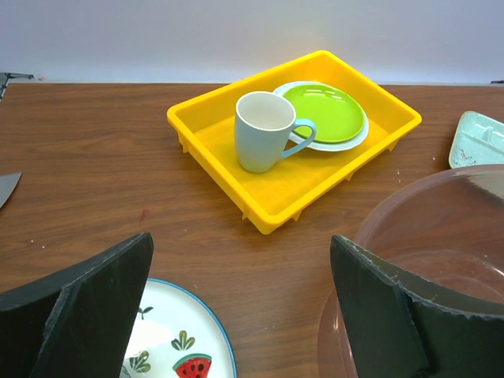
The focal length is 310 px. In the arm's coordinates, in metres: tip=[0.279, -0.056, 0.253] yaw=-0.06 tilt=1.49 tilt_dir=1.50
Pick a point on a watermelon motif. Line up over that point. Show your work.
Watermelon motif: at (193, 365)
Where the gripper would land: (224, 332)
Gap right in the image: about -0.026 m
Gap up in the image: about -0.029 m
Image right, in the arm's axes = (cos(yaw), sin(yaw)) = (cos(-0.06), sin(-0.06)) = (0.998, -0.060)
Image up, in the arm's axes = (-sin(yaw), cos(yaw)) = (0.060, 0.998)
Move = gap right * image right + gap up * image up = -0.026 * (0.998, -0.060) + (-0.029) * (0.060, 0.998) = (-0.028, -0.027) m
New position = tip + move = (0.279, -0.056) + (-0.028, -0.027) = (0.251, -0.083) m
Length of the move = sqrt((-0.028)^2 + (-0.027)^2) = 0.039 m
Already lined up (within 0.02 m)? 0.039 >= 0.02, so no
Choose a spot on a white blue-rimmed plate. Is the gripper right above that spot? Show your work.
White blue-rimmed plate: at (179, 339)
Where the gripper would land: (224, 332)
Gap right in the image: about -0.043 m
Gap up in the image: about -0.006 m
Image right, in the arm's axes = (cos(yaw), sin(yaw)) = (cos(-0.06), sin(-0.06)) = (0.998, -0.060)
Image up, in the arm's axes = (-sin(yaw), cos(yaw)) = (0.060, 0.998)
Move = gap right * image right + gap up * image up = -0.043 * (0.998, -0.060) + (-0.006) * (0.060, 0.998) = (-0.043, -0.003) m
New position = tip + move = (0.279, -0.056) + (-0.043, -0.003) = (0.236, -0.059) m
Length of the move = sqrt((-0.043)^2 + (-0.003)^2) = 0.043 m
Lined up (within 0.02 m)? 0.043 >= 0.02, so no
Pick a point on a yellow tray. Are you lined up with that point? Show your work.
Yellow tray: at (272, 197)
Where the gripper would land: (224, 332)
Gap right in the image: about 0.063 m
Gap up in the image: about 0.202 m
Image right, in the arm's axes = (cos(yaw), sin(yaw)) = (cos(-0.06), sin(-0.06)) = (0.998, -0.060)
Image up, in the arm's axes = (-sin(yaw), cos(yaw)) = (0.060, 0.998)
Move = gap right * image right + gap up * image up = 0.063 * (0.998, -0.060) + 0.202 * (0.060, 0.998) = (0.075, 0.198) m
New position = tip + move = (0.279, -0.056) + (0.075, 0.198) = (0.354, 0.142) m
Length of the move = sqrt(0.075^2 + 0.198^2) = 0.212 m
Lined up (within 0.02 m)? 0.212 >= 0.02, so no
